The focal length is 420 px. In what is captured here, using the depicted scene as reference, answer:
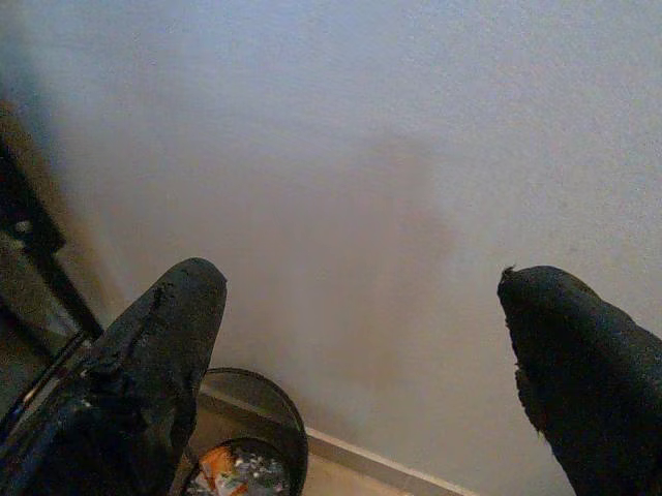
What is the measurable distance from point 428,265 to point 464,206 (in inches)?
2.89

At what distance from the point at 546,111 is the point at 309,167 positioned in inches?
6.82

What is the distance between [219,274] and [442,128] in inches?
8.70

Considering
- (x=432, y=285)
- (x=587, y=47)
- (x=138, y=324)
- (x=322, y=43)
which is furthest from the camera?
(x=432, y=285)

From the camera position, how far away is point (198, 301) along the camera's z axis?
0.084 m

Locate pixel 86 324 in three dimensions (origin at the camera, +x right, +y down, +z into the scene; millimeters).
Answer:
(-340, 111, 596)

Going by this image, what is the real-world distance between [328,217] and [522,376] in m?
0.290

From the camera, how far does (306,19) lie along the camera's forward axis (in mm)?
261

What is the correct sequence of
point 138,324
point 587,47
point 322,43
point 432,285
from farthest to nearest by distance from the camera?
point 432,285, point 322,43, point 587,47, point 138,324

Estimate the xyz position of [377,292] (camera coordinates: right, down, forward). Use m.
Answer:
(0.048, 0.047, 0.419)

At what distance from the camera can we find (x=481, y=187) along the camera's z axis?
0.298 m

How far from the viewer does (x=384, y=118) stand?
0.949 ft

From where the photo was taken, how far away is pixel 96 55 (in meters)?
0.340

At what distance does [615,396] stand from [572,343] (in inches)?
0.46

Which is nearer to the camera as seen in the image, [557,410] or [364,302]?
[557,410]

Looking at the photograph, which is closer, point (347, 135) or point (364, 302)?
point (347, 135)

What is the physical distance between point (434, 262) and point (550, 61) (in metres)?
0.179

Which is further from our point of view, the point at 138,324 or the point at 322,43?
the point at 322,43

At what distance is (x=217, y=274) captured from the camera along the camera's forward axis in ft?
0.327

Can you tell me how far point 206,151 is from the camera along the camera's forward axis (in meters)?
0.372

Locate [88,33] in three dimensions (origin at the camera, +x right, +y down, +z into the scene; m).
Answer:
(-0.186, -0.165, 0.328)

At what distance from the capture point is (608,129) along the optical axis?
0.799ft

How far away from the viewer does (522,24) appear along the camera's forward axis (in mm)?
224
